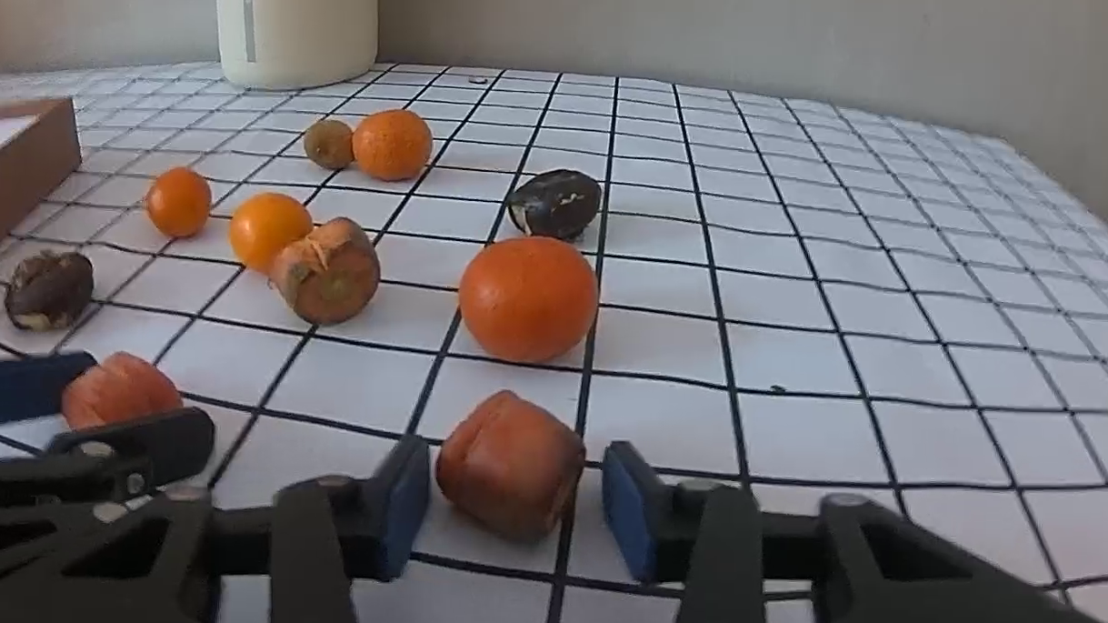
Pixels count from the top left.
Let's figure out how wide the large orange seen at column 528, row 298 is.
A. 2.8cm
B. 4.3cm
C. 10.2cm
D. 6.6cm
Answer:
B
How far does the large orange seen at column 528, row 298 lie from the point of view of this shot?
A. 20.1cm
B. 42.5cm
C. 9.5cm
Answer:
A
